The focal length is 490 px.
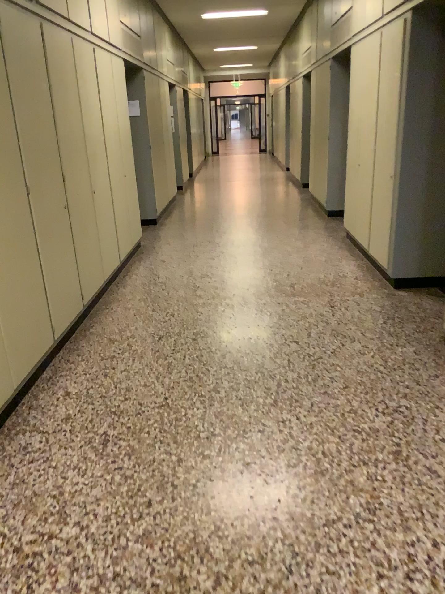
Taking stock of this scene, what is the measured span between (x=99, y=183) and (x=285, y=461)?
3.05 m

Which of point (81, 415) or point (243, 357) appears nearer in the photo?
point (81, 415)

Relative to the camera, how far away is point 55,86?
335 centimetres

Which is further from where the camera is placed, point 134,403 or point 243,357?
point 243,357

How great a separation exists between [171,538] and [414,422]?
1346mm

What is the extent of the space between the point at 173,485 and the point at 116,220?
129 inches

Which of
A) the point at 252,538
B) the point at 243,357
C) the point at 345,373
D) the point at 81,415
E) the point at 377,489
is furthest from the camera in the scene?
the point at 243,357

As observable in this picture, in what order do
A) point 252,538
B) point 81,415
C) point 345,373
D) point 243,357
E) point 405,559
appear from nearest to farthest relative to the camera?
point 405,559 → point 252,538 → point 81,415 → point 345,373 → point 243,357

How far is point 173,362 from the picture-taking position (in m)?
3.24

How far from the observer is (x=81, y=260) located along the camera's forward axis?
3.83 m

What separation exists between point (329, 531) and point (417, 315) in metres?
2.31

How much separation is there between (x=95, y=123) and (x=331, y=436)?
10.7 feet

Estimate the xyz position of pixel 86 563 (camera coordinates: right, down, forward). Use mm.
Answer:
(-494, 994, 1786)

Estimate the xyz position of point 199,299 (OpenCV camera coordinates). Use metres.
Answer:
(-0.19, 0.08, 4.31)

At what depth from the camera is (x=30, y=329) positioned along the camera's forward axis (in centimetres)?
286

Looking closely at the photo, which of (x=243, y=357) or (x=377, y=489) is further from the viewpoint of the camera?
(x=243, y=357)

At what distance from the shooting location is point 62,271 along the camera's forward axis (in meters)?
3.42

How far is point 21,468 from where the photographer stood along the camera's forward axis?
230 centimetres

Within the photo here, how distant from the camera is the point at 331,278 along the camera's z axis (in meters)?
4.70

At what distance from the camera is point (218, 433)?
2.49m

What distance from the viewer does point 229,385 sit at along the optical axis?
2.93m

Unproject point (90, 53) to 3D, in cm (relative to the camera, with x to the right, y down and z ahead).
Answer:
(-112, -202, 419)

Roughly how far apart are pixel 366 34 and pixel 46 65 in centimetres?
303
